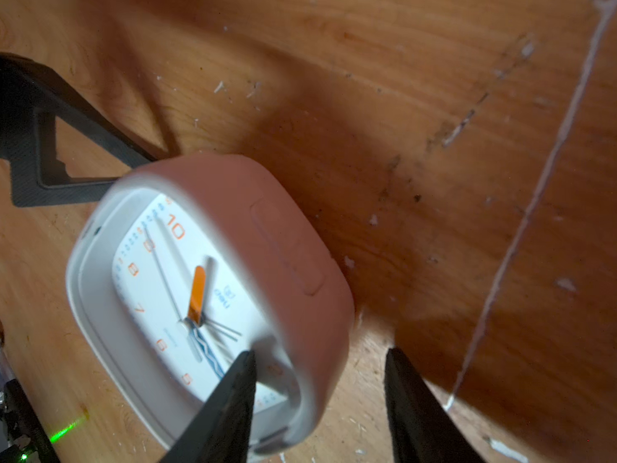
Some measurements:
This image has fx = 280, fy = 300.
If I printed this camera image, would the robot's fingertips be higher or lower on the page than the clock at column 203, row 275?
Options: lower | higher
lower
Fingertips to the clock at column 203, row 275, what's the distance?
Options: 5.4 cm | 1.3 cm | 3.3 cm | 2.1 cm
5.4 cm
